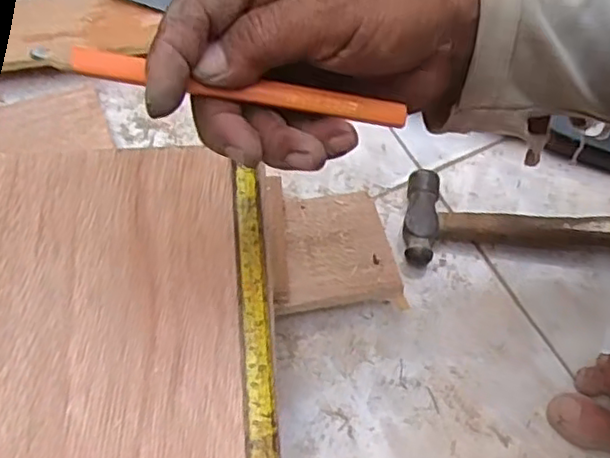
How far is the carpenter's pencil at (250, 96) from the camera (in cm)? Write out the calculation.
Opposite edges: (30, 51), (406, 119)
Physical span parallel to the image plane ≈ 16.4 cm
Apparent span = √((406 - 30)² + (119 - 51)²) = 382 px
Focal length ≈ 640 px
Distance from the camera = focal length · physical span / apparent span = 640 · 16.4 / 382 = 27.5 cm
